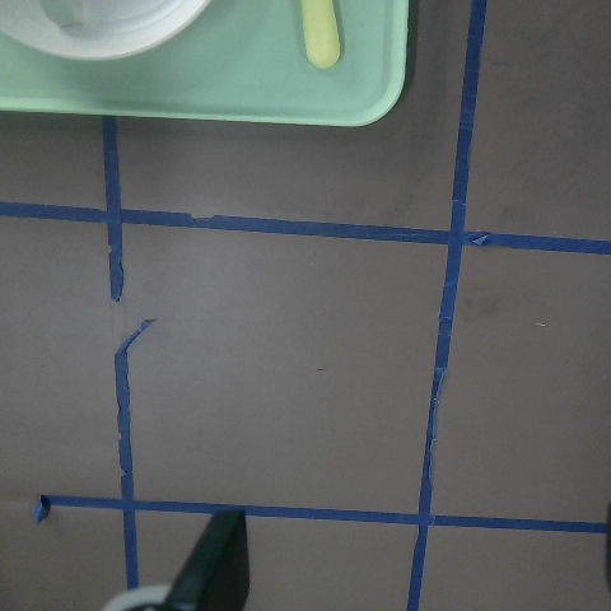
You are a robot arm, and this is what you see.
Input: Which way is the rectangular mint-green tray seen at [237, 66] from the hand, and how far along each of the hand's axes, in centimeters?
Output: Left 11 centimetres, up 19 centimetres, forward 25 centimetres
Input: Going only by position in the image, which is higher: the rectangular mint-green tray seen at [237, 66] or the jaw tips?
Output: The rectangular mint-green tray seen at [237, 66]
